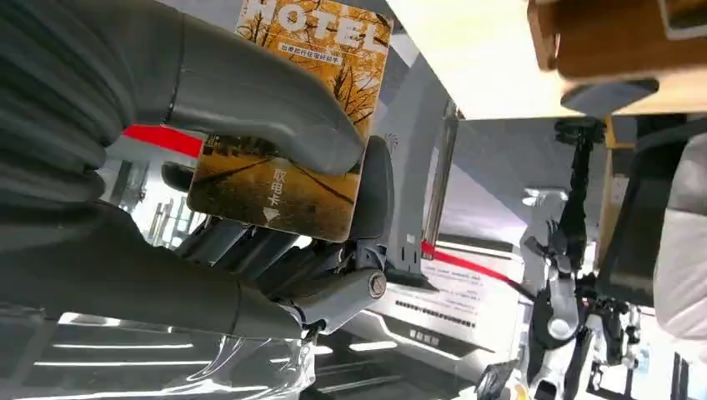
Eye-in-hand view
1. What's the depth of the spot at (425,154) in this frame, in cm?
That's 141.5 centimetres.
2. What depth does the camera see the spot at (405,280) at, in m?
The depth is 1.299 metres.
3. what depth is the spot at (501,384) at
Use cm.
Roughly 482.3 centimetres.
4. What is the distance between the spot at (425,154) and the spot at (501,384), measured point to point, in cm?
About 464.0 centimetres apart.
